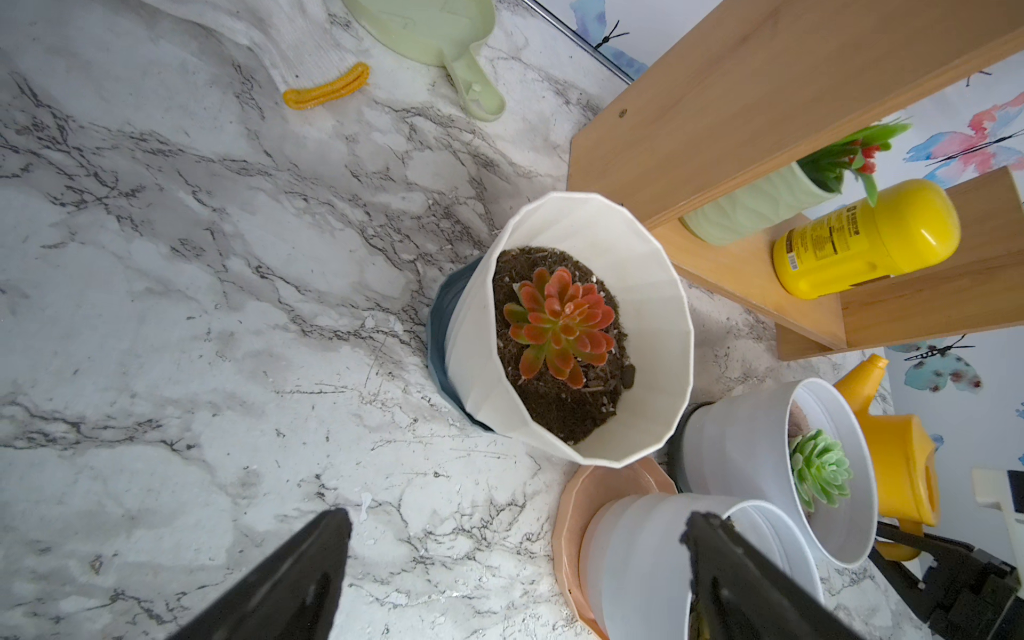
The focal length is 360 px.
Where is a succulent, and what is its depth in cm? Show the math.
Location: (560, 318)
Opposite edges: (559, 268), (559, 378)
Size in pixels = 378 - 268 = 110 px
Real size: about 6.0 cm
Depth = focal length * real size / size in pixels = 360 * 6.0 / 110 = 19.6 cm
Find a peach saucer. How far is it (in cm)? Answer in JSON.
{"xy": [599, 485], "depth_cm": 30.6}
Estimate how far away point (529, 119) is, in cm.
37.4
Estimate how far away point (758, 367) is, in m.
0.471
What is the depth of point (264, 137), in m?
0.247
